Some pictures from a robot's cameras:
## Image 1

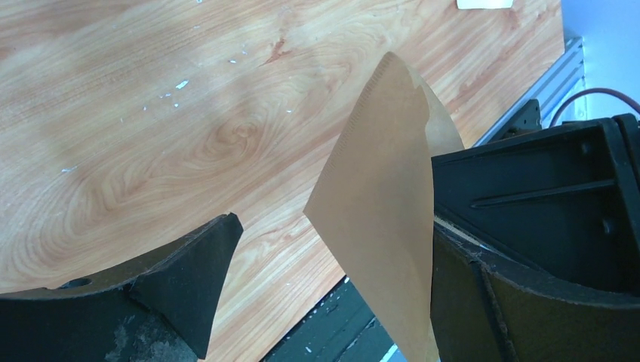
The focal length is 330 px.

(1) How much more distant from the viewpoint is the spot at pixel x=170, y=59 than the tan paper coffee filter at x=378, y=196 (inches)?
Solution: about 2.2in
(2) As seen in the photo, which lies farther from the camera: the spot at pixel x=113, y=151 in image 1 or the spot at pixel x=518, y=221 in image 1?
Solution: the spot at pixel x=113, y=151 in image 1
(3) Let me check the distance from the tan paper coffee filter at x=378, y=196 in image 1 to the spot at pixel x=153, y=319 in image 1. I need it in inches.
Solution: about 3.8in
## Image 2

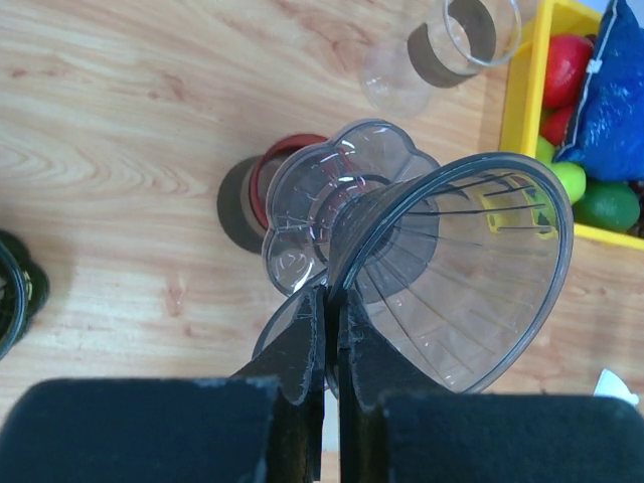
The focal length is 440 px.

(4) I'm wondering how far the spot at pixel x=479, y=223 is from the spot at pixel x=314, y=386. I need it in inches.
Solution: about 5.2in
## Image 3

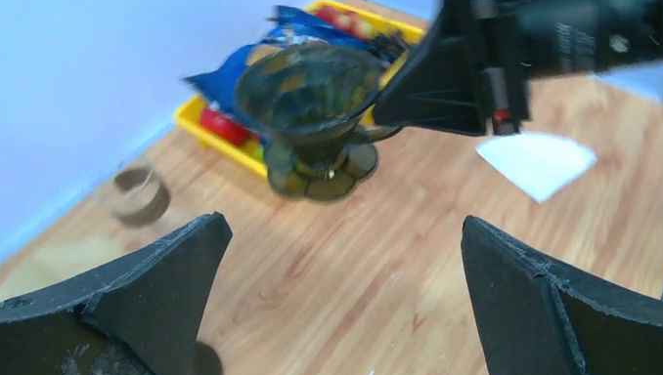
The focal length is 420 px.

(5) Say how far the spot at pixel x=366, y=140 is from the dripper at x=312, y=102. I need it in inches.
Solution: about 2.3in
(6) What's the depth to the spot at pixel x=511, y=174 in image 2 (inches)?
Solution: about 5.9in
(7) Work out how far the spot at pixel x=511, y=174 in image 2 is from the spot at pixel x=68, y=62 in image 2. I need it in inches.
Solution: about 14.0in
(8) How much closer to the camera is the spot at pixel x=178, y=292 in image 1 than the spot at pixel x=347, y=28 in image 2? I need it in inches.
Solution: 13.3in
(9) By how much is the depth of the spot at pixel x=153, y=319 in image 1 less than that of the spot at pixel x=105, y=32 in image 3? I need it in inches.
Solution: 19.9in
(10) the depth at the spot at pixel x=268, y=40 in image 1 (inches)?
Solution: about 9.2in
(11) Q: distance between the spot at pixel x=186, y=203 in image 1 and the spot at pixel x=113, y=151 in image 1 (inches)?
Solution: about 2.1in
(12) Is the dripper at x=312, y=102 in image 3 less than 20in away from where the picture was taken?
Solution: yes
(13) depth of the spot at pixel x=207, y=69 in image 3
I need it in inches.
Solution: about 29.8in
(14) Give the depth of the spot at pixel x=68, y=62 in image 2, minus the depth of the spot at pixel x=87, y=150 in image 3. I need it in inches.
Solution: -11.8in
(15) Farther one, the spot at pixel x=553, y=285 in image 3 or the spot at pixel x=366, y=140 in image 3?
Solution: the spot at pixel x=366, y=140 in image 3
